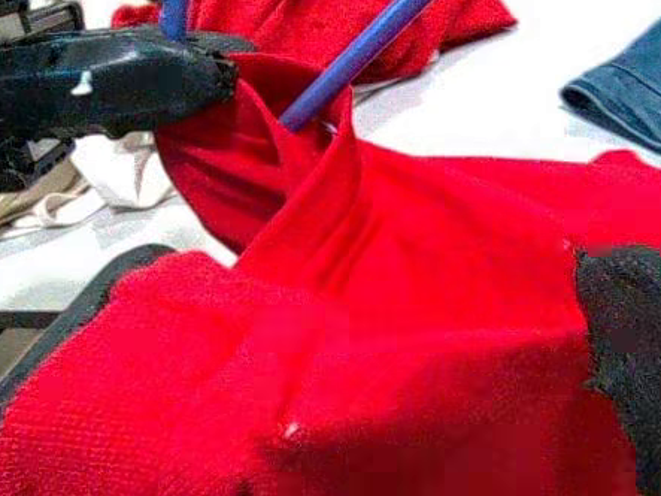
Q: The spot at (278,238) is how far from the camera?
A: About 6.2in.
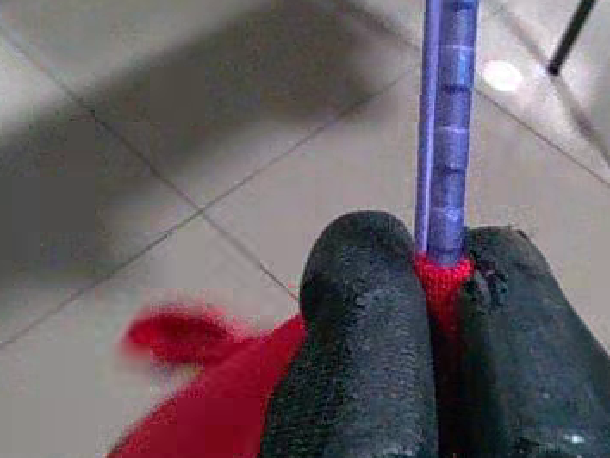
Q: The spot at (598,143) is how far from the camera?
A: About 46.2in.
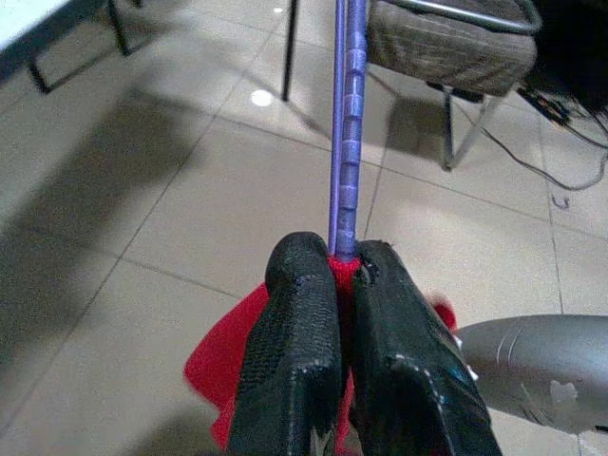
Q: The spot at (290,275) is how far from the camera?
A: About 3.0in.
